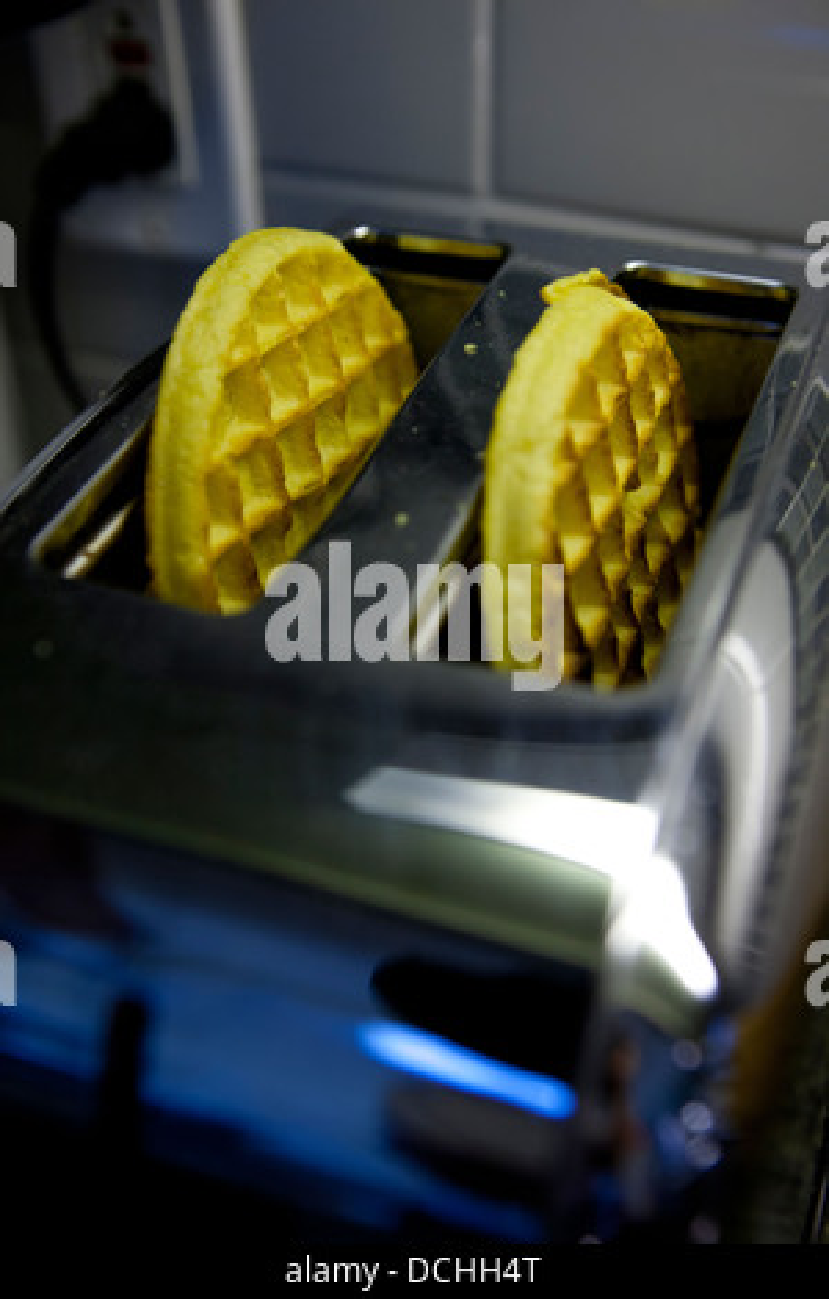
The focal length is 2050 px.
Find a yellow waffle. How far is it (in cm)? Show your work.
Position in the image: (592, 476)
Endpoints: (587, 272), (609, 686)
Apparent size = √((609 − 587)² + (686 − 272)²) = 415 px
Actual size ≈ 7.5 cm
Depth = focal length × actual size / apparent size = 2050 × 7.5 / 415 = 37.0 cm
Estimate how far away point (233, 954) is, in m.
0.315
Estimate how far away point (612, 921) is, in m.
0.306
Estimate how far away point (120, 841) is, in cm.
32.0
